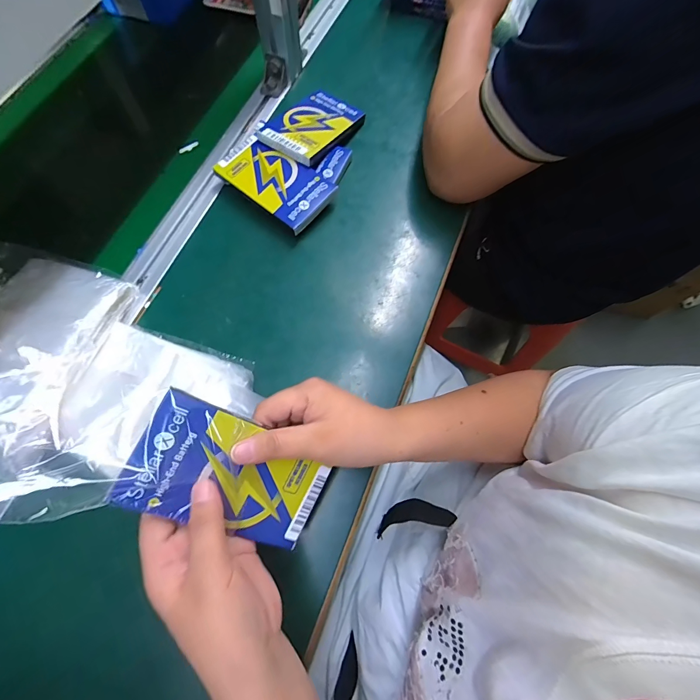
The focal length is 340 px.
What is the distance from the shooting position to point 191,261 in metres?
0.408

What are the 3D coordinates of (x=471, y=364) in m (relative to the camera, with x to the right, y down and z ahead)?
(0.357, 0.042, 1.007)

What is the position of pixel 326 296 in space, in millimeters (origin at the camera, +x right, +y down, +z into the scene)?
(-26, -60, 386)

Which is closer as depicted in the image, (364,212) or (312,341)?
(312,341)

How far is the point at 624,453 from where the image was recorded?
0.185 m

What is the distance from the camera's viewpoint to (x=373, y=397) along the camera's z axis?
349 mm

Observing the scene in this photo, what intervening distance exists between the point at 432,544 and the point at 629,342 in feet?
3.979

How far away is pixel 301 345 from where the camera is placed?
37.3 cm

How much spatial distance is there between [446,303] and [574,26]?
2.281 ft

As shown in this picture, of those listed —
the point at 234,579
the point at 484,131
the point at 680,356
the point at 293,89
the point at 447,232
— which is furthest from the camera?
the point at 680,356

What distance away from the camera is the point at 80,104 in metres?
0.642

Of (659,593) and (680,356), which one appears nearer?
(659,593)

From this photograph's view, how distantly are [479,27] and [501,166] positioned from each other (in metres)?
0.239

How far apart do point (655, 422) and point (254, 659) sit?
0.259 meters

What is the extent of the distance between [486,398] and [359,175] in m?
0.322

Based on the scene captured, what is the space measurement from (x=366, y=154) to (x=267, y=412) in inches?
14.71

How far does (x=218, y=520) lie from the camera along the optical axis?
0.710ft

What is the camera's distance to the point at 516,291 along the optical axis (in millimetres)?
582

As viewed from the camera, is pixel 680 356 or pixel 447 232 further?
pixel 680 356

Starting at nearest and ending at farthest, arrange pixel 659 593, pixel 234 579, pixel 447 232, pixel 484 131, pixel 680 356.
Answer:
pixel 659 593 < pixel 234 579 < pixel 484 131 < pixel 447 232 < pixel 680 356

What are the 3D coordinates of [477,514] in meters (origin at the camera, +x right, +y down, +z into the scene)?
(0.101, 0.131, 0.273)

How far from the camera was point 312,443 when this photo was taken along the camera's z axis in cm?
24.3

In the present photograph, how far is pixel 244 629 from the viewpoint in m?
0.198
